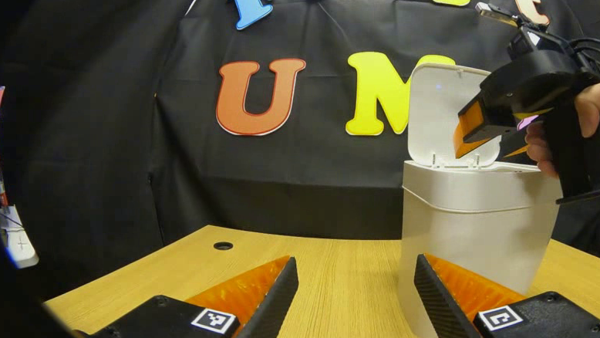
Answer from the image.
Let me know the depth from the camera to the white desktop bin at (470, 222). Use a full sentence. Along the camera's viewing axis, the white desktop bin at (470, 222) is 18.4 centimeters out.
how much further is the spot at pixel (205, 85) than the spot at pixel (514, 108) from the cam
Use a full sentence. The depth of the spot at pixel (205, 85) exceeds that of the spot at pixel (514, 108) by 60.4 centimeters.
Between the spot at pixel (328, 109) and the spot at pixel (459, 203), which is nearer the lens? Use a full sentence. When the spot at pixel (459, 203) and the spot at pixel (328, 109) are compared by distance to the camera, the closer is the spot at pixel (459, 203).
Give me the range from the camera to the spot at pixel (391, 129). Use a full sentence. The scene depth at the spot at pixel (391, 129) is 64.7 centimeters.
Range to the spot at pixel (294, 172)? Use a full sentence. As far as I can tell, the spot at pixel (294, 172) is 69.7 centimeters from the camera.
